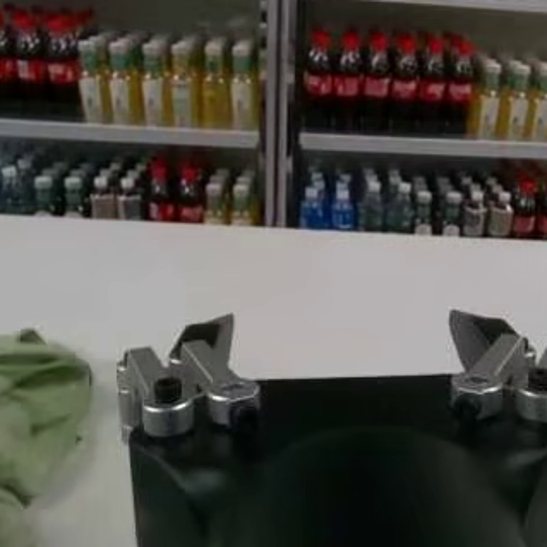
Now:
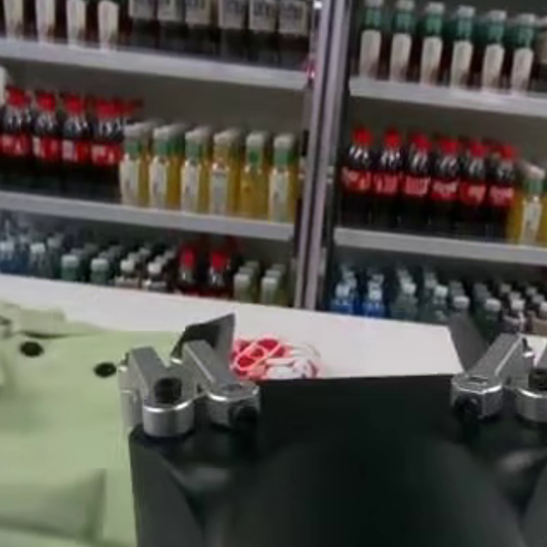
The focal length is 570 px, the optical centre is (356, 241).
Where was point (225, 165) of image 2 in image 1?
[186, 76]
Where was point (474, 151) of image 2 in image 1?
[432, 48]
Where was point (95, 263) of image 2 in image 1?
[68, 181]
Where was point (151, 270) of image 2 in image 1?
[125, 185]
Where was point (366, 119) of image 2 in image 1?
[323, 20]
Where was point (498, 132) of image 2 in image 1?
[455, 27]
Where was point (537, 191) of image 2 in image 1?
[494, 85]
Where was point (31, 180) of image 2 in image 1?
out of view
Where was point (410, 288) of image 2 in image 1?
[376, 187]
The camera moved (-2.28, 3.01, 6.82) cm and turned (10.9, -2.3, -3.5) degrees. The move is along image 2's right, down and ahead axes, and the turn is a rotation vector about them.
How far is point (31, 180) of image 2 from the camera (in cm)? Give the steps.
In image 1: out of view, so can't triangulate
Depth by eye ≈ 139.3 cm
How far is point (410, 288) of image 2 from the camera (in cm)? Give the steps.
In image 1: (376, 187)
Lens distortion: small
With the camera's turn undone = (376, 187) rotated by (-10.9, 2.3, 3.5) degrees = (399, 298)
Disparity in x = 399 − 410 = -11 px
Pixels from centre = 399 − 356 = 43 px
Depth = (focal length × move right − pixels from centre × move ahead) / disparity = (570 × (-2.28) − 43 × 6.82) / (-11) = (-1299.6 − 293.26) / (-11) = -1592.86 / (-11) = 144.8 cm
